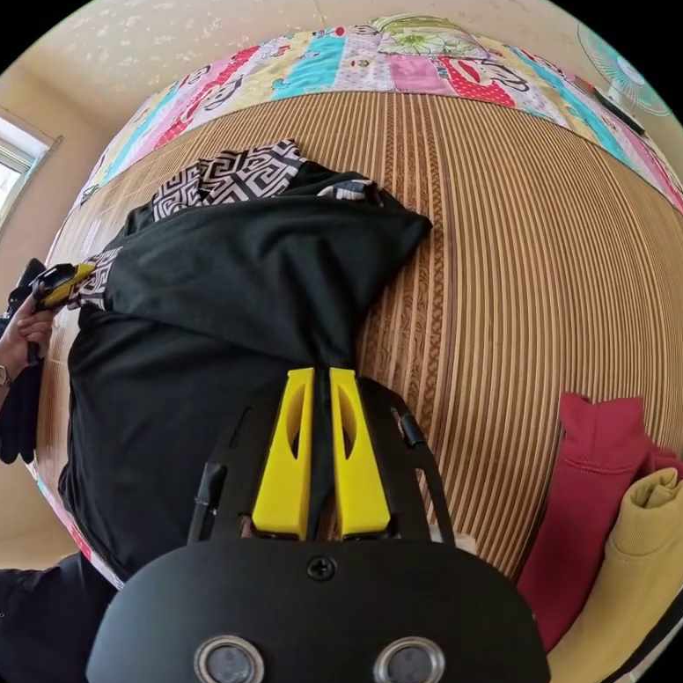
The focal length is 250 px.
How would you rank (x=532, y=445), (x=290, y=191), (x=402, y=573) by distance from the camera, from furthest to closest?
(x=290, y=191), (x=532, y=445), (x=402, y=573)

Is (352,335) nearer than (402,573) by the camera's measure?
No

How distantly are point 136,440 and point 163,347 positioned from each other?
0.107 m

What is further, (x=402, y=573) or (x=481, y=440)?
(x=481, y=440)

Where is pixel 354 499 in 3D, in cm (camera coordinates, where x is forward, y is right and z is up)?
(6.0, 0.4, -4.4)

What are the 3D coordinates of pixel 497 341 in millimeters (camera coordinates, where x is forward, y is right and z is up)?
(183, 128, 3)

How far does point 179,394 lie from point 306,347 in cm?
12.7

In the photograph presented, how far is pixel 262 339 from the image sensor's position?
0.193 metres

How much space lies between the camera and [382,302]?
209 mm

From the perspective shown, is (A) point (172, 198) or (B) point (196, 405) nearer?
(B) point (196, 405)

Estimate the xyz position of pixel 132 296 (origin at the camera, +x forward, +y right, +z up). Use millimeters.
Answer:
(208, -222, 58)

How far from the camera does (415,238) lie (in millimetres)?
208

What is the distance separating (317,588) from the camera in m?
0.033

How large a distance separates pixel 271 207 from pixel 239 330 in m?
0.114

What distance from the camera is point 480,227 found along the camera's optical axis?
212mm

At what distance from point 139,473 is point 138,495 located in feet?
0.094

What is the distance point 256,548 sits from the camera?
4.0 centimetres

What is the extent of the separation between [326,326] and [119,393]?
248mm

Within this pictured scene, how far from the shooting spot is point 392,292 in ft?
0.687

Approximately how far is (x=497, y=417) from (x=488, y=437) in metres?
0.017

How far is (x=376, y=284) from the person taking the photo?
204mm

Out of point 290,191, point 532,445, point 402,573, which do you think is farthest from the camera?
point 290,191

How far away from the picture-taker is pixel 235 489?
0.058 m
